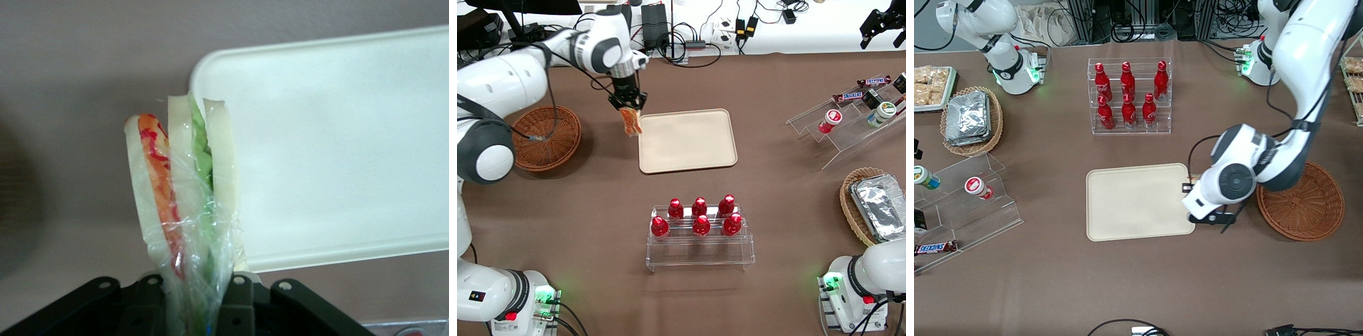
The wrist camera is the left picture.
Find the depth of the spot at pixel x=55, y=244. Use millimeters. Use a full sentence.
Seen from the camera, the spot at pixel x=55, y=244 lies at a depth of 333mm.
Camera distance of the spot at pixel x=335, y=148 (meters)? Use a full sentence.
From the viewpoint of this photo, the spot at pixel x=335, y=148 is 0.299m away.
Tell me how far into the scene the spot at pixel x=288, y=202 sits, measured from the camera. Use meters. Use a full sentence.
The distance between the lens and the spot at pixel x=288, y=202 is 0.321m.
